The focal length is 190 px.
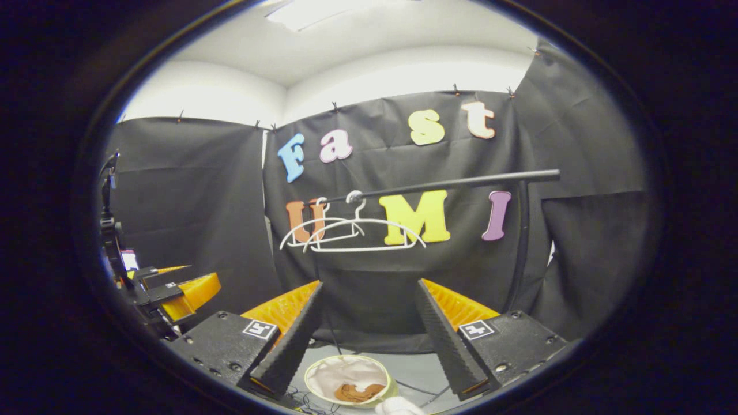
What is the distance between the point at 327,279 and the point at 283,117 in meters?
1.837

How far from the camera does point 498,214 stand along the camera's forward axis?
75.7 cm

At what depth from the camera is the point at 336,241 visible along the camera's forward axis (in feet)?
3.416

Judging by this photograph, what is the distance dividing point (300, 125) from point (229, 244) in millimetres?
1036

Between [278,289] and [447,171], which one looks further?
[278,289]

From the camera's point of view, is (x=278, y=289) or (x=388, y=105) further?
(x=278, y=289)

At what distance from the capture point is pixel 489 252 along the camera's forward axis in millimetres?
788

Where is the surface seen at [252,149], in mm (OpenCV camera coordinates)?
(-860, -516, 1082)

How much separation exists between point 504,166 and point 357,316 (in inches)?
51.08

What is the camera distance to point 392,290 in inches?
36.65

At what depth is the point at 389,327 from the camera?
94.3 cm

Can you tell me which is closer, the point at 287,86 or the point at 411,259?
the point at 411,259

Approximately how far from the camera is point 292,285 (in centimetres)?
117.1

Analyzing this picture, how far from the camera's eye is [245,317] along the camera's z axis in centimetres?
7.6

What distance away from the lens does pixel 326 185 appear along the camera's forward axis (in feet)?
3.513

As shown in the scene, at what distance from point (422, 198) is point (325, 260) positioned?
691 millimetres

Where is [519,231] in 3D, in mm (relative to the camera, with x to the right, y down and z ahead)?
(776, 116, 734)

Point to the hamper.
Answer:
(350, 380)
